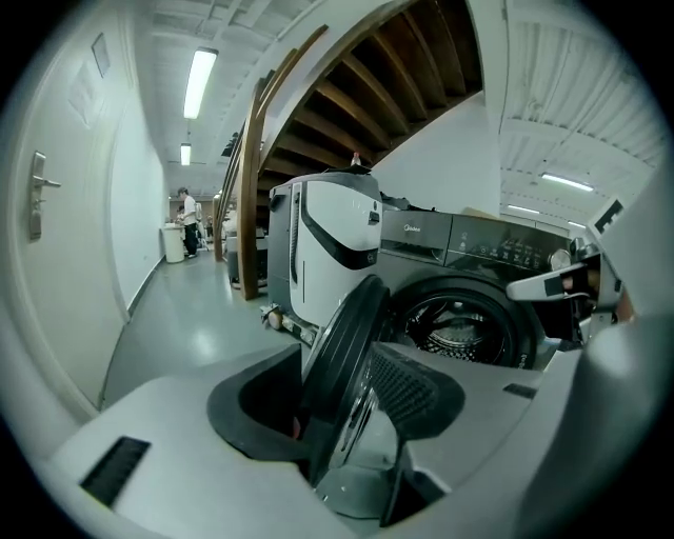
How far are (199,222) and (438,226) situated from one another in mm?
4482

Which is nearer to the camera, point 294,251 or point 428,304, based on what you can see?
point 428,304

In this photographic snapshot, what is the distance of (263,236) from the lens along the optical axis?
1.662 meters

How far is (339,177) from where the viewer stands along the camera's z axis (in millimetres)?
735

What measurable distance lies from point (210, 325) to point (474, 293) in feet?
5.455

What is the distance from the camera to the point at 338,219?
74.2cm

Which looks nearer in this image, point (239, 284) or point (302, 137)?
point (302, 137)

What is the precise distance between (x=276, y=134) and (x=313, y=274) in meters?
1.221

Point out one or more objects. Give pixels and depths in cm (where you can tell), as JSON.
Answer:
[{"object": "washing machine", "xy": [474, 253], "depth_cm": 31.2}, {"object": "door", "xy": [353, 304]}]

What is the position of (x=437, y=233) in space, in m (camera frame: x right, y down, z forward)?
(0.263, -0.088, 0.368)

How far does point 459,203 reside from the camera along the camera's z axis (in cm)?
138.0

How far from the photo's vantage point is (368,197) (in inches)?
31.28

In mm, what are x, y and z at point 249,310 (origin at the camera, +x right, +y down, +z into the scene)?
(-837, 413, 1390)

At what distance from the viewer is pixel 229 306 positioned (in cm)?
139.4

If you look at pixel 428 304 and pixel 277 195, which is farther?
pixel 277 195

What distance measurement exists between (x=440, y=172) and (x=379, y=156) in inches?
30.96

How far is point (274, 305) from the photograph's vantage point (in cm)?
116.4

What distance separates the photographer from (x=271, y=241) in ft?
3.312
